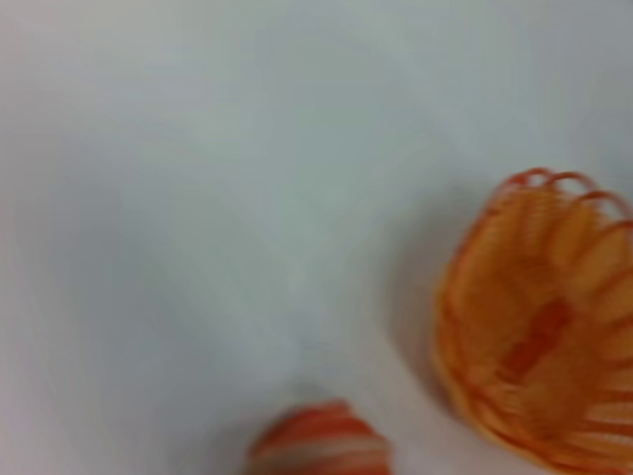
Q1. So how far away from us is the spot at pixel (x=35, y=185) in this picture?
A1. 28.7 cm

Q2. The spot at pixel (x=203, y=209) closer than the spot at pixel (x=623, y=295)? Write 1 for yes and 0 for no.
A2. 1

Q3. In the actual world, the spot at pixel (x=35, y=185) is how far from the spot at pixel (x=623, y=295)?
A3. 29.9 cm

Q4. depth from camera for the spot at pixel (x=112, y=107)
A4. 32.7 cm

